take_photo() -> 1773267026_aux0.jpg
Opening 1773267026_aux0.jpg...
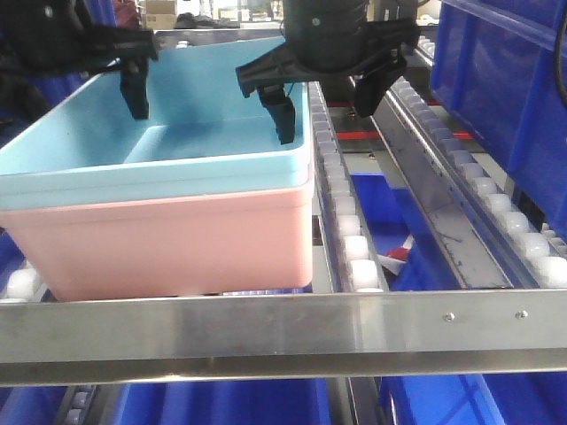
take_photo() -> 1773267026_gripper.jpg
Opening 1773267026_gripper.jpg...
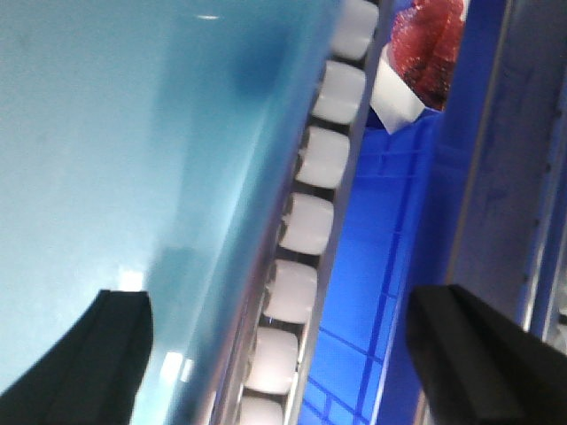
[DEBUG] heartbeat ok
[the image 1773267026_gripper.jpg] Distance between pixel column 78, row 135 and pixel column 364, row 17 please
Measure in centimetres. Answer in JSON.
{"value_cm": 16.1}

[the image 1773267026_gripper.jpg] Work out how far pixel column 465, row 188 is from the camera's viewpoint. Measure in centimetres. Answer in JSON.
{"value_cm": 22.6}

